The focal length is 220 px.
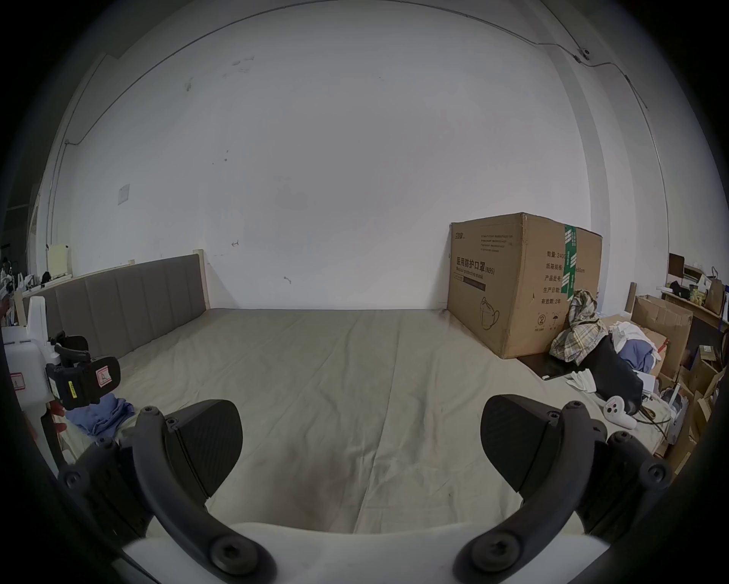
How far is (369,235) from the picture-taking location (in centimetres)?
113.1

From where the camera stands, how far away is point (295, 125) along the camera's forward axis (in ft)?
3.16

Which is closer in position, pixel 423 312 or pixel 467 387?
pixel 467 387

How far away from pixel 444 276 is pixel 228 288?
51.51 inches

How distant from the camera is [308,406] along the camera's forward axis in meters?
0.45

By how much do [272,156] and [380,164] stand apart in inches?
24.36

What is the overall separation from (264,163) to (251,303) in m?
0.84

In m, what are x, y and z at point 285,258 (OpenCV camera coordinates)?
(-0.441, -0.191, 1.149)

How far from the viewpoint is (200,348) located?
0.66 metres

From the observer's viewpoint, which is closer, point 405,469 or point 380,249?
point 405,469

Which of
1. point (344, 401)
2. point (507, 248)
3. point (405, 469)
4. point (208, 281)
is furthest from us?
point (208, 281)

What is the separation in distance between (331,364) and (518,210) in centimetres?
138.4

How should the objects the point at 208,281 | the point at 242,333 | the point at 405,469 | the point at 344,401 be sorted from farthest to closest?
the point at 208,281, the point at 242,333, the point at 344,401, the point at 405,469

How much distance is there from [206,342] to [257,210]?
76.5 cm

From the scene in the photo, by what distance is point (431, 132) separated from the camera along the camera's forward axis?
981 mm

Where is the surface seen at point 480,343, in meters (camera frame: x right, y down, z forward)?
(0.458, 0.201, 0.760)

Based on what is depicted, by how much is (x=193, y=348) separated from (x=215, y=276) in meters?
0.66

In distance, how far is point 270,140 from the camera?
3.213 feet

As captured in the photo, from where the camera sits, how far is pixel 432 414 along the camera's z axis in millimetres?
420

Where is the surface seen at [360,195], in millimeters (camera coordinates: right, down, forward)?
(-24, -517, 1080)

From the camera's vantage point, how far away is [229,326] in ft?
2.98

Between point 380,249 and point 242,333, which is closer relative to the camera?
point 242,333

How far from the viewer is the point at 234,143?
96.5cm
